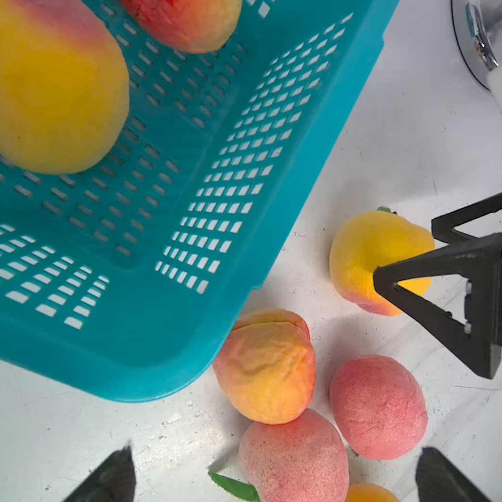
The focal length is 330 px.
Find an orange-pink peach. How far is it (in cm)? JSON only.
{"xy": [292, 456], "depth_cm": 20.8}
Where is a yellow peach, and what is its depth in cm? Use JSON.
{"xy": [29, 62], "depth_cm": 13.2}
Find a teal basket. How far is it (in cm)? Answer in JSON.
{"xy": [94, 273], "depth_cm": 19.0}
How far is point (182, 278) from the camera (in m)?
0.173
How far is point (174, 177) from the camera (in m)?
0.226
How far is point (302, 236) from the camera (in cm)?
27.4
